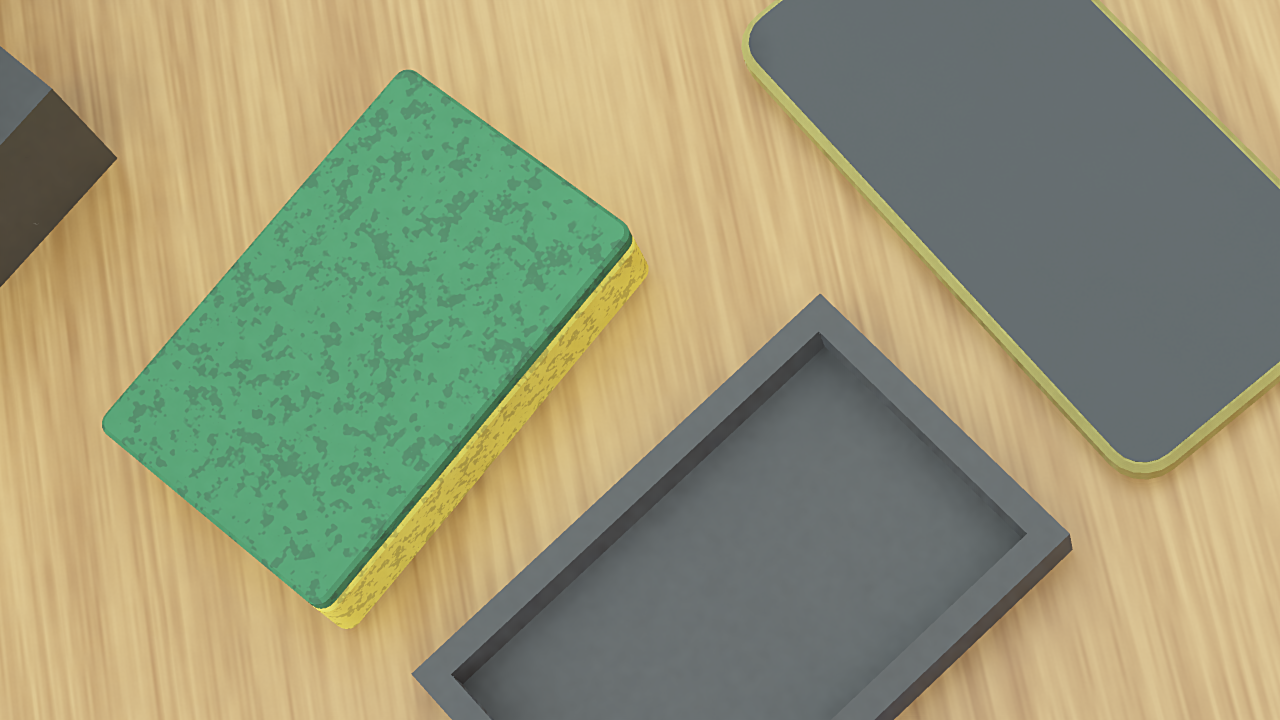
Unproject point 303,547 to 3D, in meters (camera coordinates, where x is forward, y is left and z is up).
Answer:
(0.625, 0.076, -0.042)

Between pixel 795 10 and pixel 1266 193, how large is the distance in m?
0.121

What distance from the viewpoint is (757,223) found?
0.658 m

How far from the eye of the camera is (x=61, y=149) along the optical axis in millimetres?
676

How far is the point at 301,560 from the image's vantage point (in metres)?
0.624

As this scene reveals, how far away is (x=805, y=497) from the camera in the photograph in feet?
2.071

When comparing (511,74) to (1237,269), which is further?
(511,74)

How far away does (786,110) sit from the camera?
26.03 inches

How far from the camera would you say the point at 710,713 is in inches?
24.38

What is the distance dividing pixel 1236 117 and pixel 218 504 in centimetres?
25.2

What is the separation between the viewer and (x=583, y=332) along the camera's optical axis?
64.7 centimetres

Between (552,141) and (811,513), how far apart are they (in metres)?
0.116

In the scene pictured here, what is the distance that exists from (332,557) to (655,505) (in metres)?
0.075

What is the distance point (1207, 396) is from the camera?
0.615 meters

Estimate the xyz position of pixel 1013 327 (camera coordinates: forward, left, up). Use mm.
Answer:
(629, -85, 7)

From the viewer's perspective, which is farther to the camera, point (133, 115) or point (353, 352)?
point (133, 115)

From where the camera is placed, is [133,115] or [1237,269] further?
[133,115]
